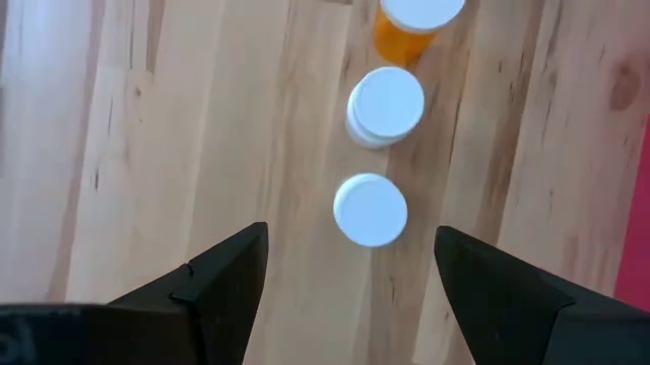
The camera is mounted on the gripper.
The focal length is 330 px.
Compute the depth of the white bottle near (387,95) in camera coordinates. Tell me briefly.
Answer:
Around 16.4 cm.
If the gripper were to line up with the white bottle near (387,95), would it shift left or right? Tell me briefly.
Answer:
The white bottle near (387,95)? right.
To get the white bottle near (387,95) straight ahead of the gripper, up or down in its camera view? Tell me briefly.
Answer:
Up, as the camera sees it.
